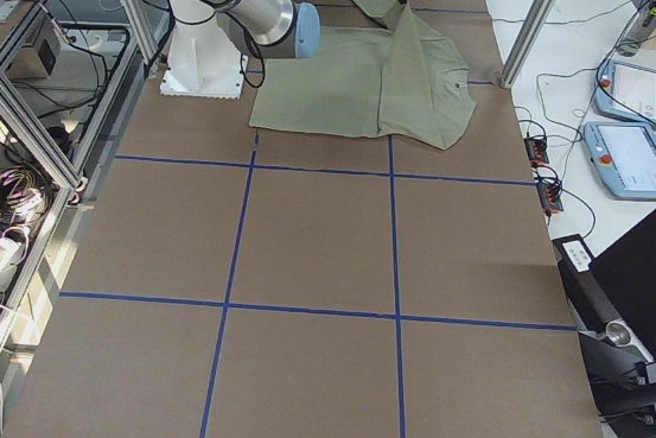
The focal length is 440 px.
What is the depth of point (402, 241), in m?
1.12
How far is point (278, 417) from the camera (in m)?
0.89
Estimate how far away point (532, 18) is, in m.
1.23
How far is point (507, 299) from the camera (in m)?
1.03
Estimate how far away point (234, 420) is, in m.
0.89
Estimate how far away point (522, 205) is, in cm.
118.4
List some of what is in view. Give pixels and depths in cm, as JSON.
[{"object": "black laptop", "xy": [631, 303], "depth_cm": 92.2}]
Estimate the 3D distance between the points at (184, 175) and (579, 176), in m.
1.20
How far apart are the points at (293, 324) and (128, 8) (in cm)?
100.5
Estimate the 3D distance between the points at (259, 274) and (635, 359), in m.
0.90
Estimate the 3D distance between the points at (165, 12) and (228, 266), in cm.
78.9
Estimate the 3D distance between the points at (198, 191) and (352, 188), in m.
0.42
